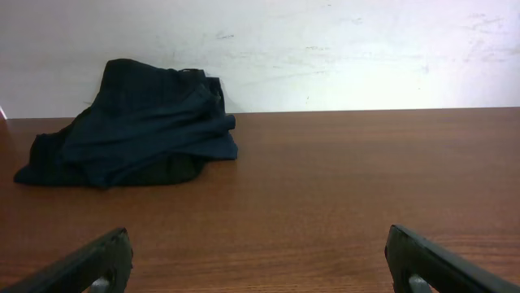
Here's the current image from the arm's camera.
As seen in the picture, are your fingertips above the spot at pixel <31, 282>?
yes
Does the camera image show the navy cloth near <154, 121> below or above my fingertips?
above
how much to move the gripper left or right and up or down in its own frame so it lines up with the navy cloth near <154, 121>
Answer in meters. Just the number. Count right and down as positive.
[-0.167, 0.074]
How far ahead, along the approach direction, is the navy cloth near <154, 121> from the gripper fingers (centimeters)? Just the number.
31.7
